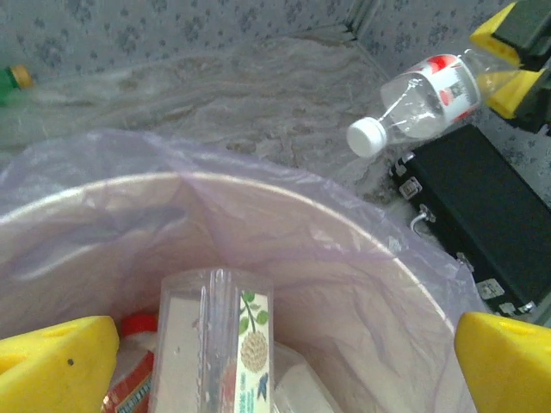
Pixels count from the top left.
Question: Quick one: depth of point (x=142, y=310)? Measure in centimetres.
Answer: 26.3 centimetres

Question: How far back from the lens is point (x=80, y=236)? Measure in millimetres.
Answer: 160 millimetres

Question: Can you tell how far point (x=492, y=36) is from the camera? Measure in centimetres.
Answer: 29.4 centimetres

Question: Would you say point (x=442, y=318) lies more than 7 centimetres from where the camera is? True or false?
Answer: true

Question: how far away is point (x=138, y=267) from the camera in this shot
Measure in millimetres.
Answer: 208 millimetres

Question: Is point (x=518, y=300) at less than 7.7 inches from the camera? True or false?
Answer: false

